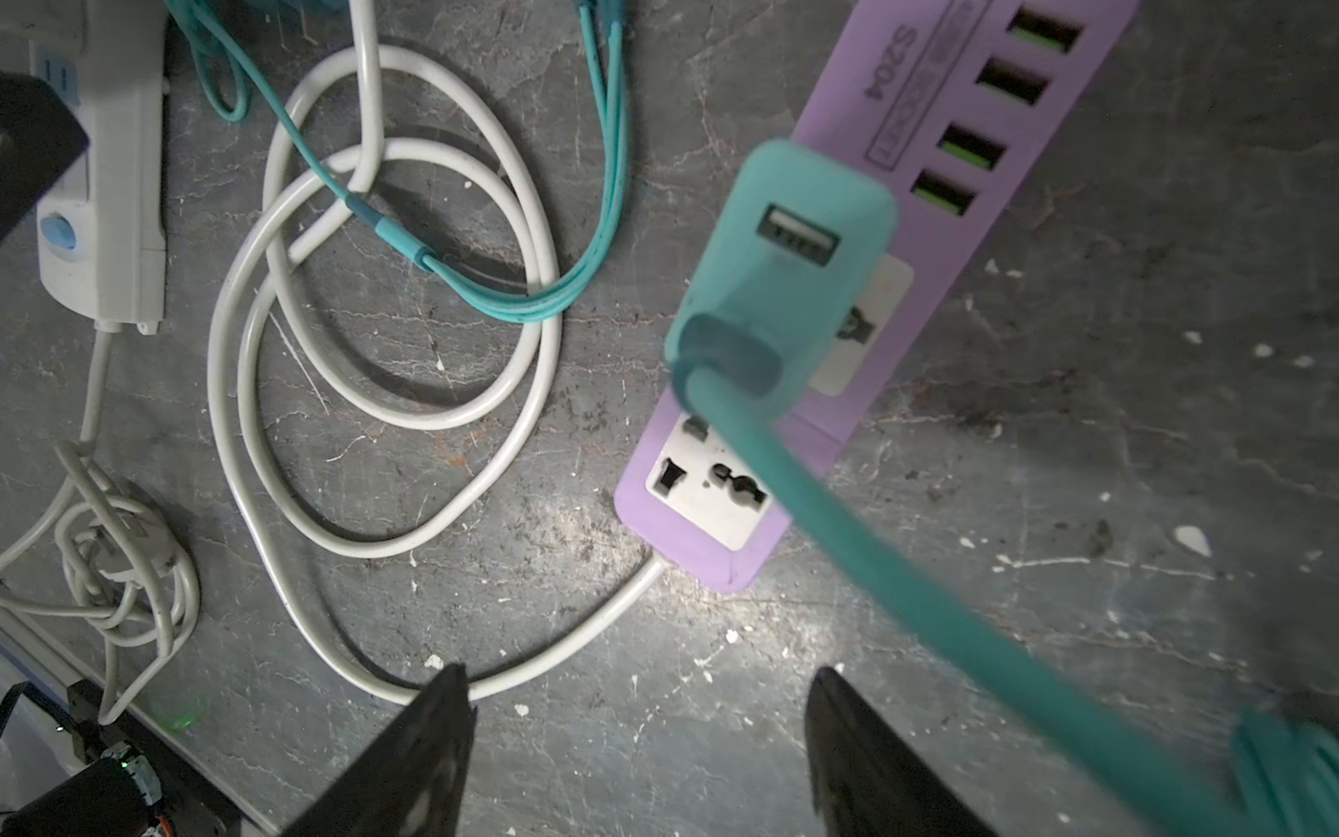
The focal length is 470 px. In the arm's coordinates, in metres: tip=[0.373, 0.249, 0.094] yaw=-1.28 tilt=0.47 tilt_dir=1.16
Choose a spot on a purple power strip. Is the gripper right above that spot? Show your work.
Purple power strip: pixel (899, 88)
Where the gripper would land: (697, 564)
Error right in the picture ≈ 0.046 m
Error up in the picture ≈ 0.119 m
Picture right, in the arm's axes = (cos(yaw), sin(yaw)) = (cos(-1.28), sin(-1.28)) = (0.287, -0.958)
Picture up, in the arm's axes = (-sin(yaw), cos(yaw)) = (0.958, 0.287)
Move = error right * picture right + error up * picture up = 0.046 * (0.287, -0.958) + 0.119 * (0.958, 0.287) = (0.127, -0.010) m
Goal = tip + move = (0.373, 0.249) + (0.127, -0.010) = (0.500, 0.239) m
Length of the move = sqrt(0.127^2 + (-0.010)^2) = 0.127 m
Lined up (within 0.02 m)? 0.127 >= 0.02, so no
